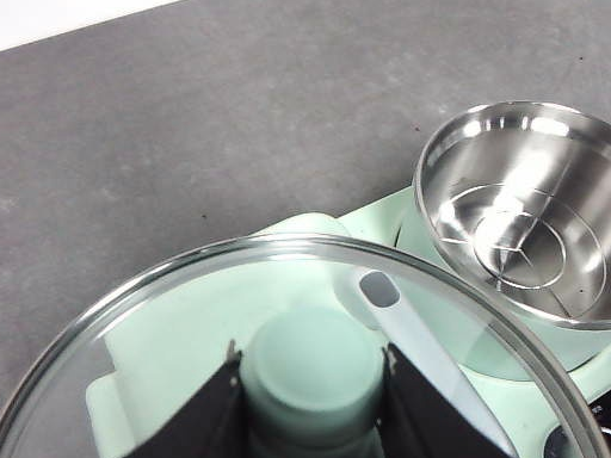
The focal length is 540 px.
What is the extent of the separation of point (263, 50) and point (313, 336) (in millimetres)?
523

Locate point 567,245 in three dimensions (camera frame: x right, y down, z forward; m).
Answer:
(0.177, 0.011, 0.365)

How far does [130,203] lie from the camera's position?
0.467m

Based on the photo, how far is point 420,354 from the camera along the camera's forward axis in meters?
0.266

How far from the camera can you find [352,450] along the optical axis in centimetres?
10.3

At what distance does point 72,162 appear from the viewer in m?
0.488

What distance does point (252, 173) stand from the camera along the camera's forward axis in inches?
19.33

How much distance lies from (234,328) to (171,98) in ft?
1.277

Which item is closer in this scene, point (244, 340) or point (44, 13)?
point (244, 340)

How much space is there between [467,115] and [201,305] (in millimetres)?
219

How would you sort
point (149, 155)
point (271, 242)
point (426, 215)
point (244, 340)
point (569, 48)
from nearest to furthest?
point (271, 242) < point (244, 340) < point (426, 215) < point (149, 155) < point (569, 48)

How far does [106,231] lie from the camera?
449 millimetres

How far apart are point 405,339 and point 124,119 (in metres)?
0.370

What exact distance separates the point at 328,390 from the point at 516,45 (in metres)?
0.607

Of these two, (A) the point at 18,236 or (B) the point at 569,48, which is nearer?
(A) the point at 18,236

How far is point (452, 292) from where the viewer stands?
0.182 meters

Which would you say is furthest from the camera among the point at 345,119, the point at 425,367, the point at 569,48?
the point at 569,48

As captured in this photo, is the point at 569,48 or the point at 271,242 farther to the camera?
the point at 569,48

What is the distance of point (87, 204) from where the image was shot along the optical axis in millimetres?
464

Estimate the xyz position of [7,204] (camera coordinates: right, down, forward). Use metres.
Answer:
(-0.249, -0.020, 0.460)

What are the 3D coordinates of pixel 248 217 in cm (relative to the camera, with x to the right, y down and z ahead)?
(-4.8, -1.0, 46.4)

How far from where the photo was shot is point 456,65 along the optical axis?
0.587 metres

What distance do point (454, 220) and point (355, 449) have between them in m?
0.280
